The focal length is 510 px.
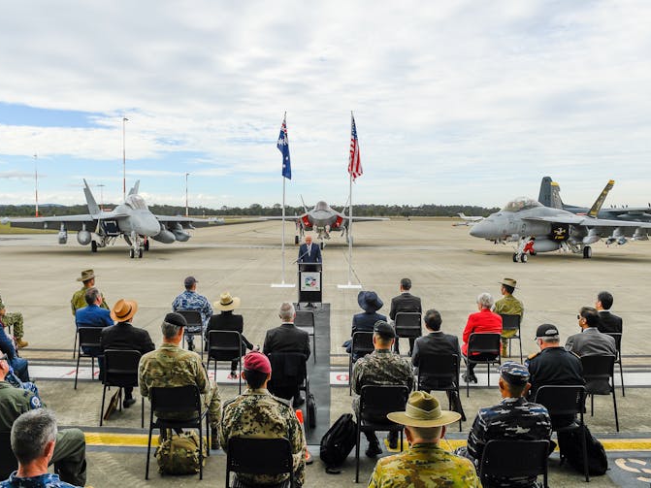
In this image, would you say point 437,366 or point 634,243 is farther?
point 634,243

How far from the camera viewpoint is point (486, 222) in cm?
2634

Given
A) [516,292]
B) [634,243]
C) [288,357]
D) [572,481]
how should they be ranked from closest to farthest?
1. [572,481]
2. [288,357]
3. [516,292]
4. [634,243]

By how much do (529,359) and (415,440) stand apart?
118 inches

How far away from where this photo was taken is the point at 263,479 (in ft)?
12.5

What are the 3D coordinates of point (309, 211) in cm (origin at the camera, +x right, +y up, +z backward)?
(-115, 231, -3612)

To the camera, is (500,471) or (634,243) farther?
(634,243)

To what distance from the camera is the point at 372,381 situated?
5.04 metres

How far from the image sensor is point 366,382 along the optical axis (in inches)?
199

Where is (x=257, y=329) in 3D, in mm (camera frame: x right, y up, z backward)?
(-1411, -1779, -10741)

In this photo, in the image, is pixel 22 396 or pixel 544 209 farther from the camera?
pixel 544 209

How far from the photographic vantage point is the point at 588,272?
70.5 feet

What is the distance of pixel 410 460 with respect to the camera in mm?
2823

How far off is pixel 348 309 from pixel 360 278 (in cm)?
580

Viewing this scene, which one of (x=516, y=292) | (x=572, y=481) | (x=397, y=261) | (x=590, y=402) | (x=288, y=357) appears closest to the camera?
(x=572, y=481)

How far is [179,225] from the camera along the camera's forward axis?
3338cm

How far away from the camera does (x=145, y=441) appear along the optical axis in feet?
18.5

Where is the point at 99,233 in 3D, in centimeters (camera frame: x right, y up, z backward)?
(-1299, 61, -2986)

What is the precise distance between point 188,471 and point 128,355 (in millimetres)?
1652

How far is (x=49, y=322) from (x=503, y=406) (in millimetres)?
10755

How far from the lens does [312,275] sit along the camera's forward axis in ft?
40.6

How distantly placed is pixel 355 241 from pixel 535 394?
1570 inches

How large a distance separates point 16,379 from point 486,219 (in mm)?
24670
